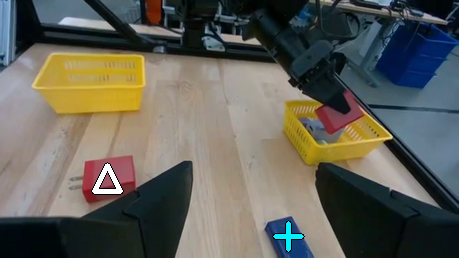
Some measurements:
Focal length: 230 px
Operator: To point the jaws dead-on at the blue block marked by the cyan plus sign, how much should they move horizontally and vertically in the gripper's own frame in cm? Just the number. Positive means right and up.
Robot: [+5.5, -14.9]
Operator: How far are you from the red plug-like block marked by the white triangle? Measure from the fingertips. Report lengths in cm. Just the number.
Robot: 22.5
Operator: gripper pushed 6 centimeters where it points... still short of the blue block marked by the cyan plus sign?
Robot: Yes
